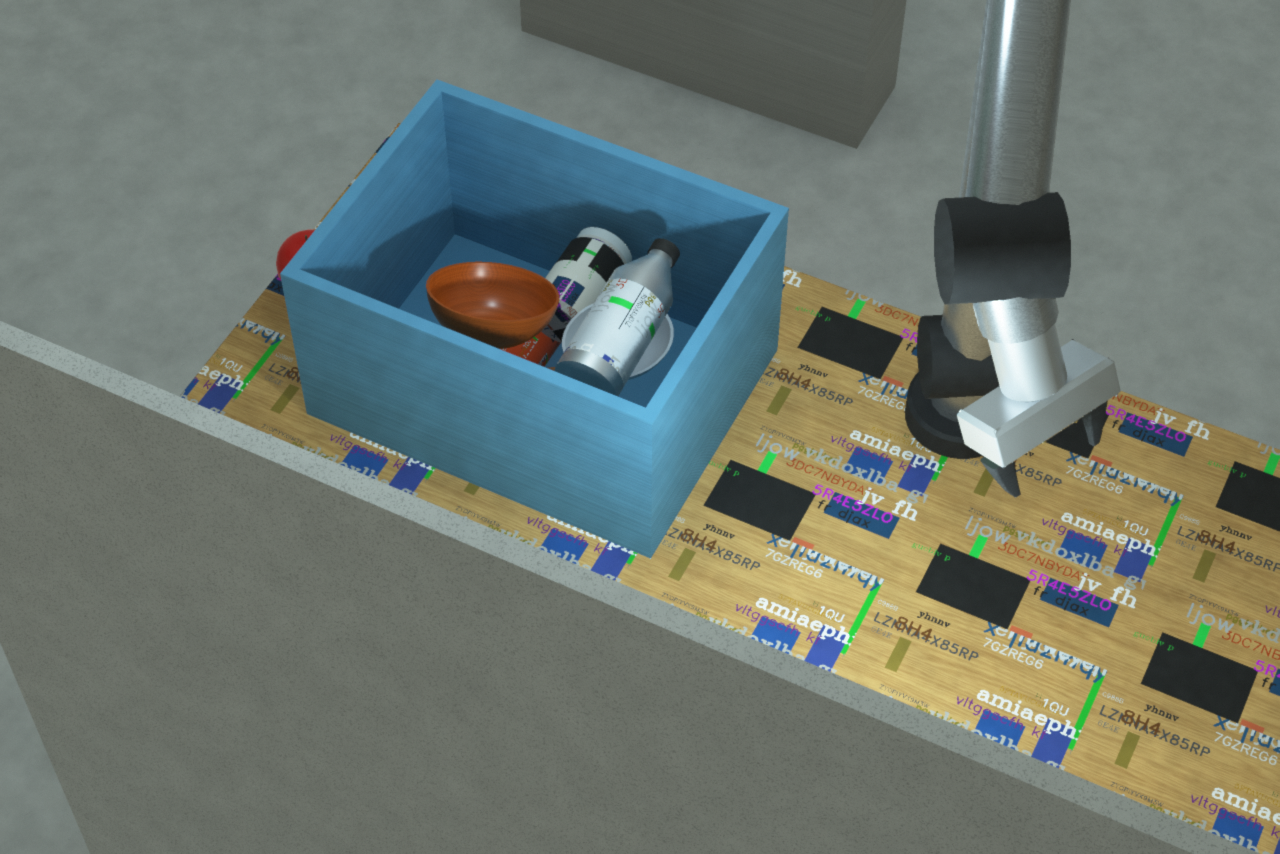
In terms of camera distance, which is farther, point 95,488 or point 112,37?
point 112,37

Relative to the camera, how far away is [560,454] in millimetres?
2137

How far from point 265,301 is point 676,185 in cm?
48.9

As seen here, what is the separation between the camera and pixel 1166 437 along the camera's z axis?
7.523ft

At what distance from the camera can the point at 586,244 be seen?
2.281 meters

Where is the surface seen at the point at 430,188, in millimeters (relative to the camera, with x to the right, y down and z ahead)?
(-222, -252, 2352)

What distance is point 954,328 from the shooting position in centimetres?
216.6

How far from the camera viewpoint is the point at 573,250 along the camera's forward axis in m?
2.281

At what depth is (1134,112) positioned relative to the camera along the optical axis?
374.1cm

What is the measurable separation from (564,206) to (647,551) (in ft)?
1.279

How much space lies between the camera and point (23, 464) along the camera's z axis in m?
1.862

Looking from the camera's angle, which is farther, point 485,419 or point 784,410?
point 784,410

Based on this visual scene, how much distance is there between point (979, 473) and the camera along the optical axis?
2.265 meters

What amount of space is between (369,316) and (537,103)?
169.5cm

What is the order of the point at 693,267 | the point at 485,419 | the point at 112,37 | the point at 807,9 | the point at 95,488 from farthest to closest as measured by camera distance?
the point at 112,37
the point at 807,9
the point at 693,267
the point at 485,419
the point at 95,488

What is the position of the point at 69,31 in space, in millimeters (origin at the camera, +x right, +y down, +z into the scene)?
(-990, -686, 3856)

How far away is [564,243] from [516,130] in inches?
6.09
